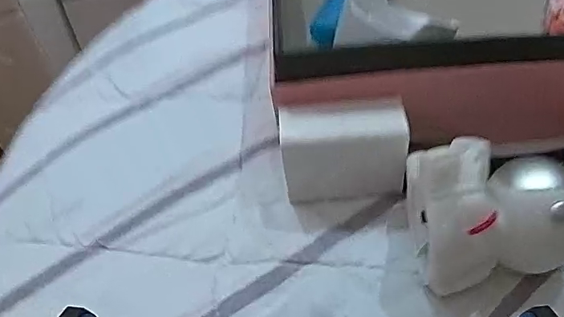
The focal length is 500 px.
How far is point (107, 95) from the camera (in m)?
0.263
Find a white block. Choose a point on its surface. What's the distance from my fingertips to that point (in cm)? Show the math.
Where the fingertips would meet: at (302, 297), depth: about 13.1 cm
White block: at (344, 154), depth: about 18.5 cm
Forward = object depth - fingertip depth = 18.5 - 13.1 = 5.4 cm
Right of the fingertips: about 1.6 cm
Down from the fingertips: about -4.0 cm
Total distance = sqrt(forward^2 + right^2 + down^2) = sqrt(5.4^2 + 1.6^2 + (-4.0)^2) = 6.9 cm
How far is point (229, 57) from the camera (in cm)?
27.5
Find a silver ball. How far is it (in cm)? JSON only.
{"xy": [537, 214], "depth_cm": 14.8}
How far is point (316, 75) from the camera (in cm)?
18.5
